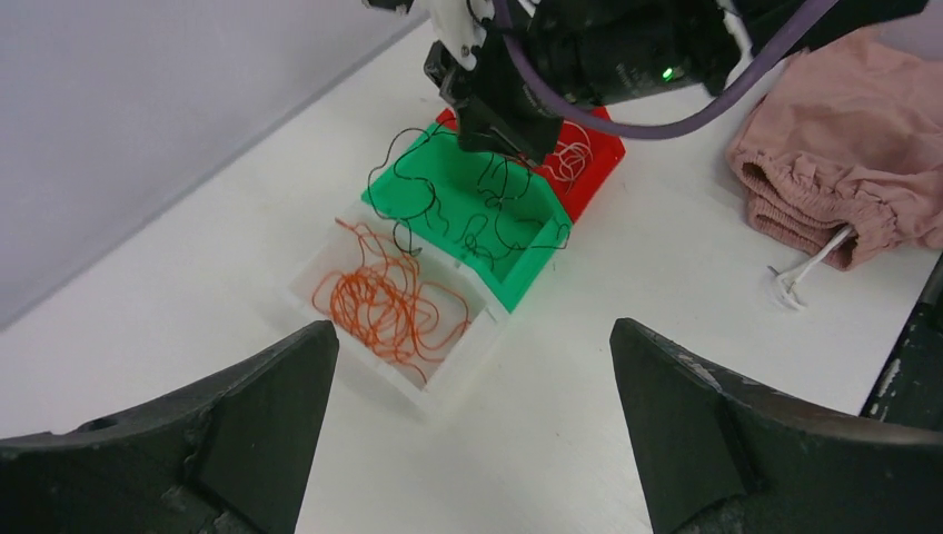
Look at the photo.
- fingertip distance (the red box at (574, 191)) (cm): 38.3
